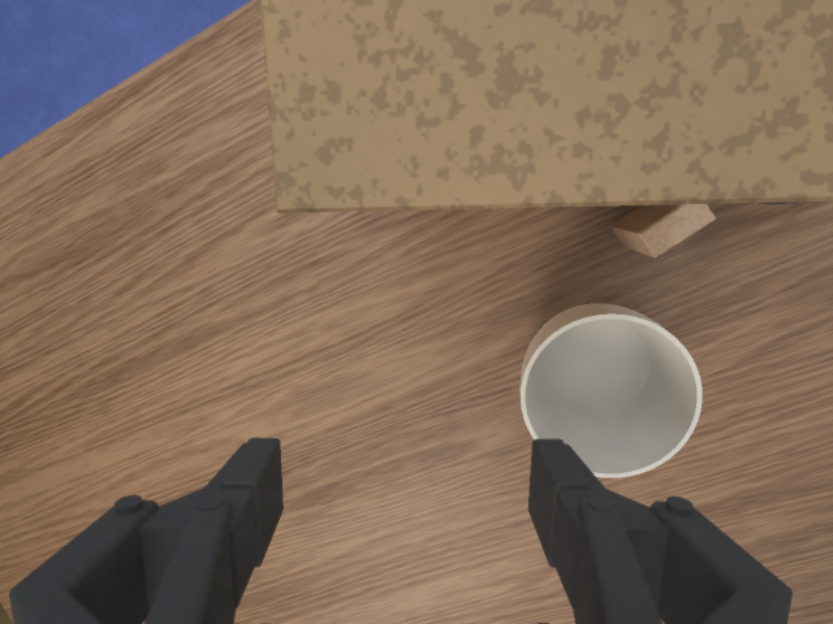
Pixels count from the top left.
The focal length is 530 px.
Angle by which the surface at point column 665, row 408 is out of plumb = 6 deg
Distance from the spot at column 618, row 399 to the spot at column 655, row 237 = 102 mm
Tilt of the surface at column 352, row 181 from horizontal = 0 deg
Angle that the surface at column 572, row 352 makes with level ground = 0 deg
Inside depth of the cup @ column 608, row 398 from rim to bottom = 49 mm
